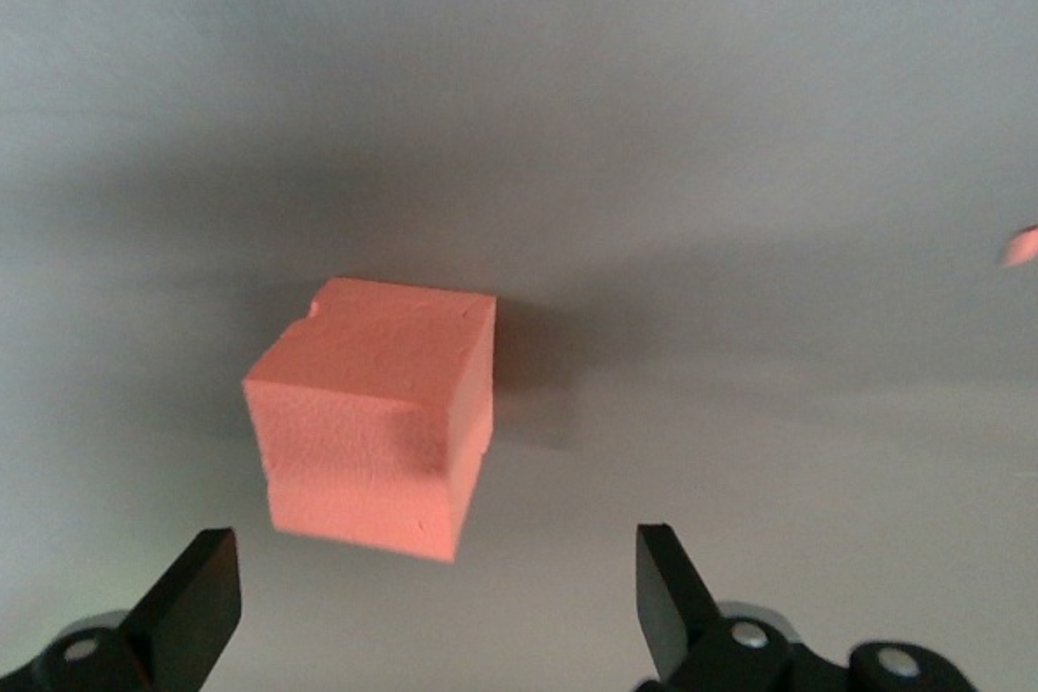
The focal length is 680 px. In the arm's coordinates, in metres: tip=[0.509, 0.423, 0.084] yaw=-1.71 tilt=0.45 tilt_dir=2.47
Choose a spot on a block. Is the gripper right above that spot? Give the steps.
Block: pixel (367, 401)
Where the gripper would land: (509, 340)
Error right in the image ≈ -0.027 m
Error up in the image ≈ 0.015 m, after correcting for the viewing angle (in raw pixels, the point is below the landing spot)
Image right, in the arm's axes = (cos(yaw), sin(yaw)) = (cos(-1.71), sin(-1.71)) = (-0.139, -0.990)
Image up, in the arm's axes = (-sin(yaw), cos(yaw)) = (0.990, -0.139)
Move = error right * image right + error up * image up = -0.027 * (-0.139, -0.990) + 0.015 * (0.990, -0.139) = (0.019, 0.025) m
Goal = tip + move = (0.509, 0.423) + (0.019, 0.025) = (0.528, 0.448) m
Distance to move = sqrt(0.019^2 + 0.025^2) = 0.031 m
Lined up (within 0.02 m)? 0.031 >= 0.02, so no
